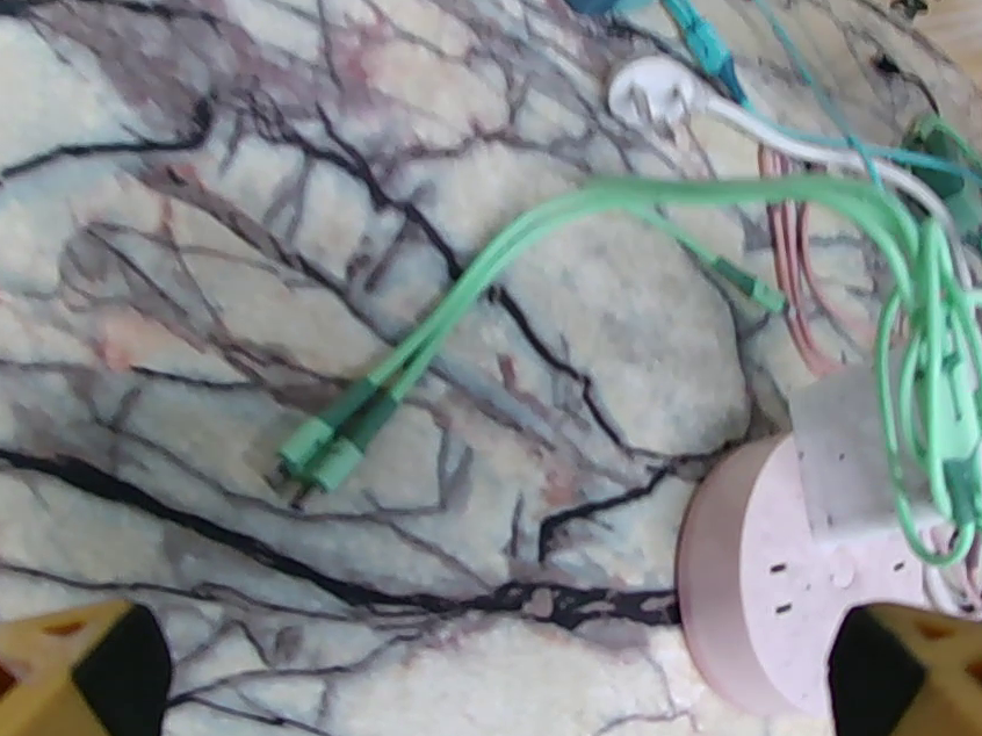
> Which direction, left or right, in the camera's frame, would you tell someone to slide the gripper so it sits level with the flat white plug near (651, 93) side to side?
right
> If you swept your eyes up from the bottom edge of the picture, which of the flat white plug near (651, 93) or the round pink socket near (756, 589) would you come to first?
the round pink socket
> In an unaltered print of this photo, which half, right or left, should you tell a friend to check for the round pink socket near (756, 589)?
right
